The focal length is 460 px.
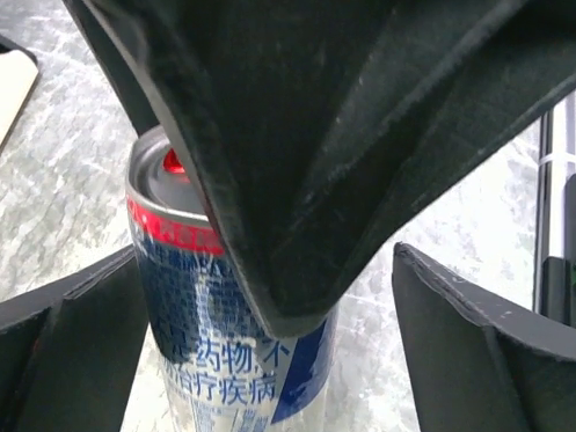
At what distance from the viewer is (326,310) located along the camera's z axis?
9.3 cm

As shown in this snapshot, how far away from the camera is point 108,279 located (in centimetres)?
11.1

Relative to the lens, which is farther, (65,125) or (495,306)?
(65,125)

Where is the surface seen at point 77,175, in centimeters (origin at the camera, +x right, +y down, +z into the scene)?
(-16.7, -3.2, 35.9)

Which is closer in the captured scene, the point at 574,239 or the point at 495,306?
the point at 495,306

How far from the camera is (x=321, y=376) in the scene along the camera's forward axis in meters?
0.127

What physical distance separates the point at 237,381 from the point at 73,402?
0.116ft

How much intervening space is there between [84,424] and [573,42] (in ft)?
0.379

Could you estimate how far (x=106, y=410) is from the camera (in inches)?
4.37

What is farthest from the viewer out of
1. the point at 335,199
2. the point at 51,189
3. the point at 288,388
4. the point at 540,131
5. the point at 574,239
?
the point at 540,131

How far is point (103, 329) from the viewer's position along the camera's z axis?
10.8 centimetres

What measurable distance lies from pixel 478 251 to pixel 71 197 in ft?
0.996

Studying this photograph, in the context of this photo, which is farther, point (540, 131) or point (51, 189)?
point (540, 131)

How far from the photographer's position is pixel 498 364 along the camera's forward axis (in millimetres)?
71

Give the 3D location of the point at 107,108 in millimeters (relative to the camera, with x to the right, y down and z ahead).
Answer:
(-163, -97, 405)

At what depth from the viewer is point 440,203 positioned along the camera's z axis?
344 mm

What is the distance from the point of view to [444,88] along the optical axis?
6.4 cm

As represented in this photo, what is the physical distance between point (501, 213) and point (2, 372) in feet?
1.106

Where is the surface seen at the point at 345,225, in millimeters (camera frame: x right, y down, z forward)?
(10, 2, 79)

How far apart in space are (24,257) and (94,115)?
14.6 centimetres

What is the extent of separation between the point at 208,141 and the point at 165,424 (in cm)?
24.7

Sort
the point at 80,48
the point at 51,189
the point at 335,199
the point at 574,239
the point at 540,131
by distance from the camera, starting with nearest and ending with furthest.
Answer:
the point at 335,199, the point at 574,239, the point at 51,189, the point at 540,131, the point at 80,48

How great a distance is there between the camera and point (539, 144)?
1.250 ft
